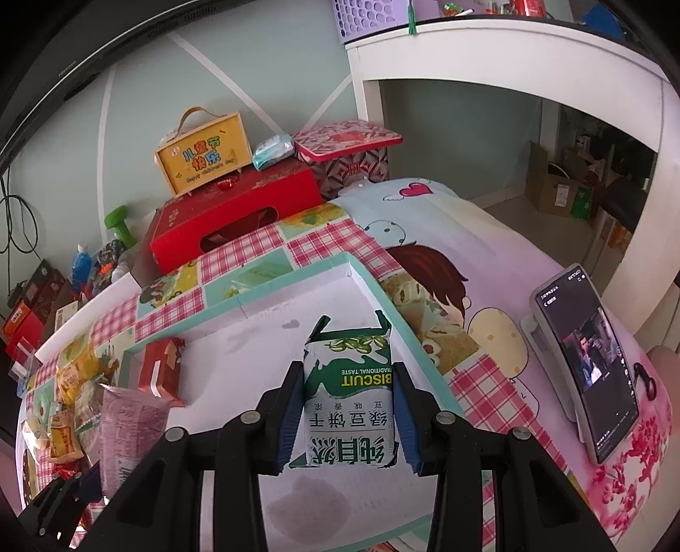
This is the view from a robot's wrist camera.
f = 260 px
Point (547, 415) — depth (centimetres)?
14.2 cm
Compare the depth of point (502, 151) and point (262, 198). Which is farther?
Point (502, 151)
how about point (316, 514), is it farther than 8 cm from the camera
Yes
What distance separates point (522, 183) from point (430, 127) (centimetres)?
83.8 cm
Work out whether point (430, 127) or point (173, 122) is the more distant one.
Point (430, 127)
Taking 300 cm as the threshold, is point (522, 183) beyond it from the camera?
No
